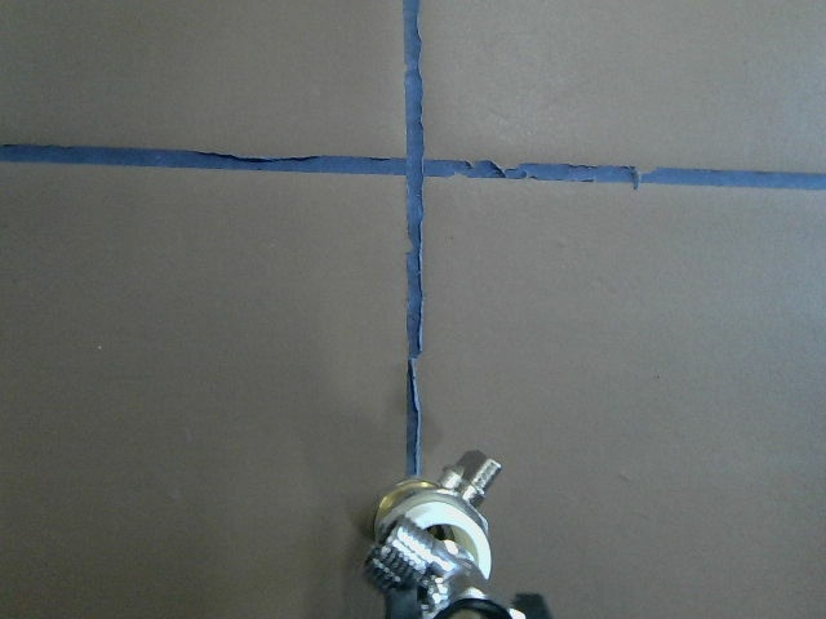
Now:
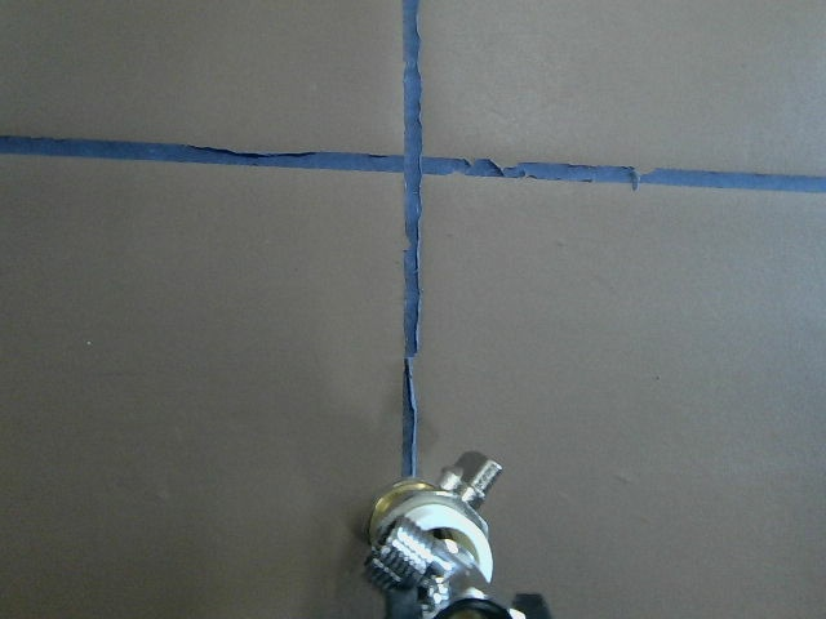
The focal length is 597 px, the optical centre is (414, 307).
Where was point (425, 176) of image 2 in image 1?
[427, 178]
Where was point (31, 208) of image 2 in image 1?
[40, 215]
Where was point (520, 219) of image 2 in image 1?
[522, 220]
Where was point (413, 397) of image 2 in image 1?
[417, 398]
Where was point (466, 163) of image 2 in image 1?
[468, 164]
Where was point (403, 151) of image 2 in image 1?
[405, 154]
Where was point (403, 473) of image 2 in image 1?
[407, 472]
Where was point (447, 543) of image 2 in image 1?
[446, 544]
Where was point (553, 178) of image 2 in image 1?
[554, 179]
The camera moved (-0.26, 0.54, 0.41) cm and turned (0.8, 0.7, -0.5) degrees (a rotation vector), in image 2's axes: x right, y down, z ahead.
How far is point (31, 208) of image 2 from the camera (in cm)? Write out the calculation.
In image 1: (40, 215)
Lens distortion: small
With the camera's turn undone = (40, 215) rotated by (-0.8, -0.7, 0.5) degrees = (31, 220)
Parallax in y = 220 − 208 = 12 px
Pixels from centre = 220 − 307 = -87 px
Depth = (focal length × move down − pixels from centre × move ahead) / parallax = (597 × 0.54 − (-87) × 0.41) / 12 = (322.38 − (-35.67)) / 12 = 358.05 / 12 = 29.8 cm
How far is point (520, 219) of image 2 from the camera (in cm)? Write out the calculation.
In image 1: (522, 220)
Lens distortion: small
With the camera's turn undone = (522, 220) rotated by (-0.8, -0.7, 0.5) degrees = (515, 230)
Parallax in y = 230 − 219 = 11 px
Pixels from centre = 230 − 307 = -77 px
Depth = (focal length × move down − pixels from centre × move ahead) / parallax = (597 × 0.54 − (-77) × 0.41) / 11 = (322.38 − (-31.57)) / 11 = 353.95 / 11 = 32.2 cm
